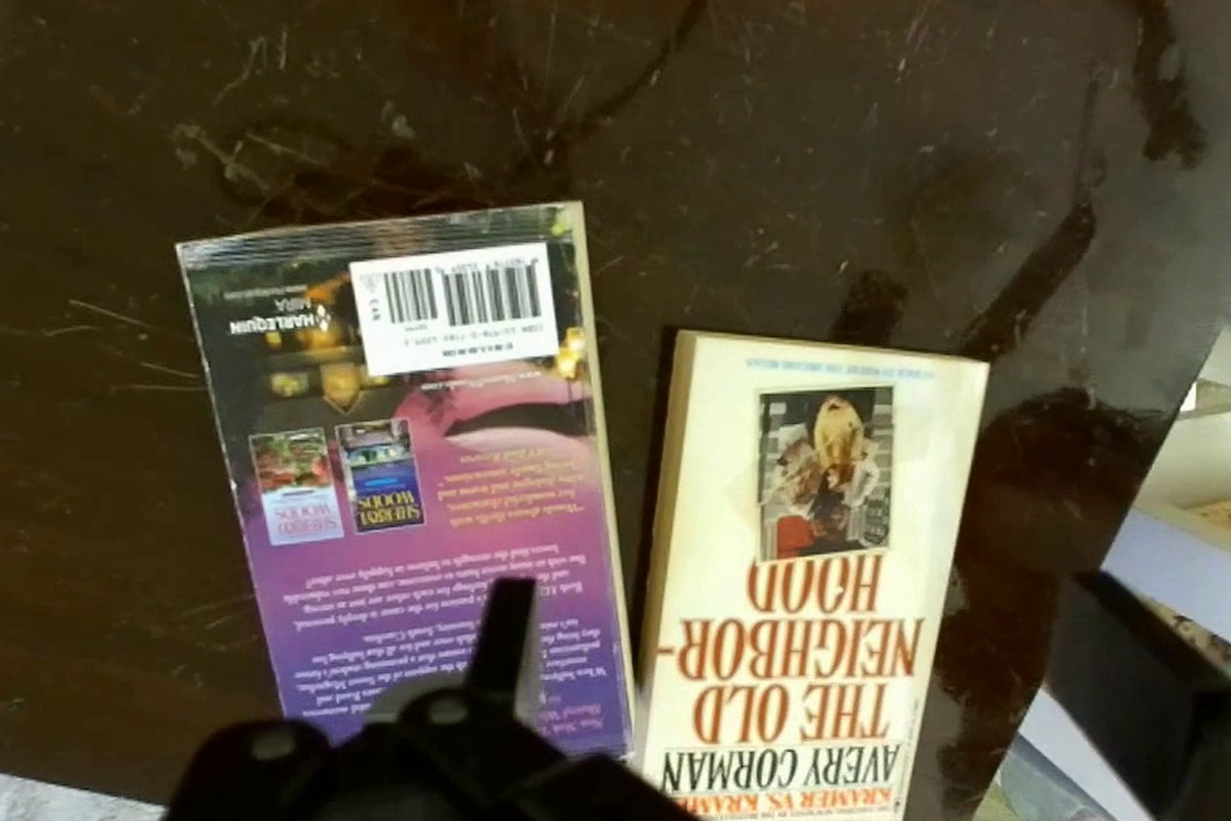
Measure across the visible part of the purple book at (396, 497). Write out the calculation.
Physical size: about 10.8 cm
Opposite edges: (238, 514), (609, 475)
Size in pixels = sqrt((609 - 238)^2 + (514 - 475)^2) = 373 px
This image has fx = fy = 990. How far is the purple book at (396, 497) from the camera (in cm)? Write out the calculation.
Depth = focal length * physical size / size in pixels = 990 * 10.8 / 373 = 28.7 cm
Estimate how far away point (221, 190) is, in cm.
27.9
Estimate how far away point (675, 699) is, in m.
0.33
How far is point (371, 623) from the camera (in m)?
0.30
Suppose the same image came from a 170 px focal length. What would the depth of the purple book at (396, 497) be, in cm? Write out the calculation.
Depth = focal length * physical size / size in pixels = 170 * 10.8 / 373 = 4.9 cm
